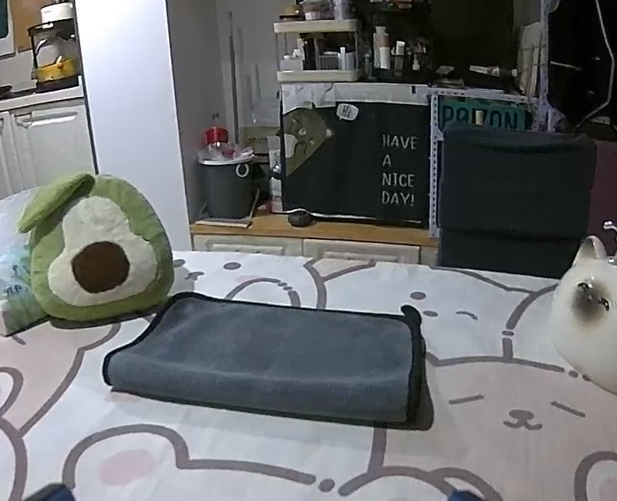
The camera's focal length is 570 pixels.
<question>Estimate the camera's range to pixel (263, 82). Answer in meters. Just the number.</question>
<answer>2.677</answer>
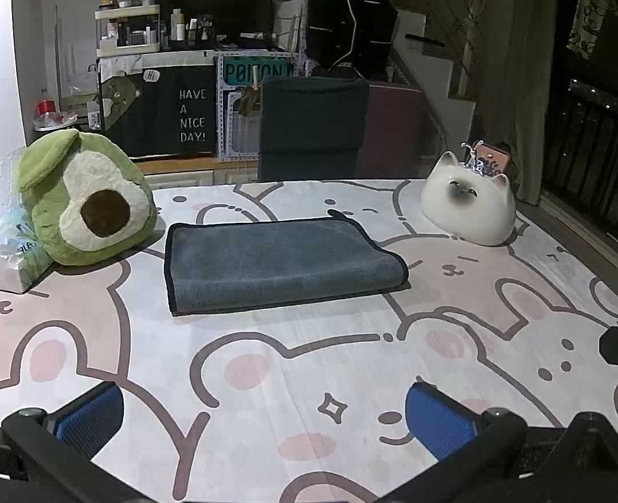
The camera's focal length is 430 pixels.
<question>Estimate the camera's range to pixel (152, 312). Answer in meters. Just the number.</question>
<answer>0.465</answer>
